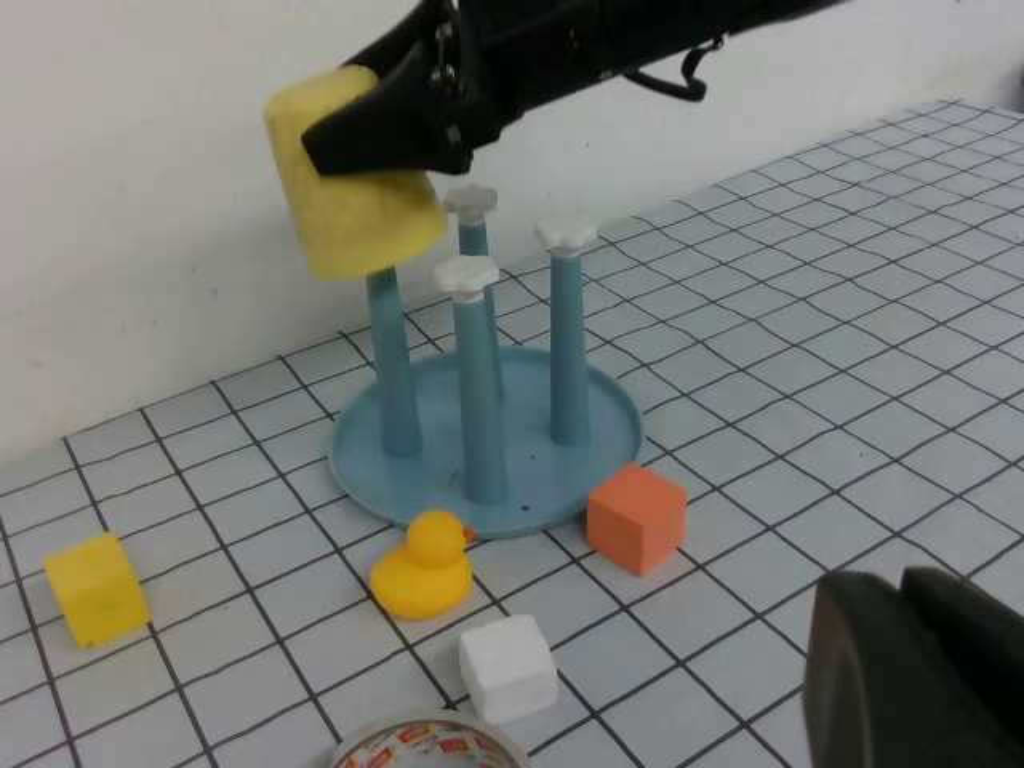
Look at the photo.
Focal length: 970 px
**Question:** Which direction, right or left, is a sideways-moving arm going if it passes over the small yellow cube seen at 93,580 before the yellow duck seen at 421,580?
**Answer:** Right

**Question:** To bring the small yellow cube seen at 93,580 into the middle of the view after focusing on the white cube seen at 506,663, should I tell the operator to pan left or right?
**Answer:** Left

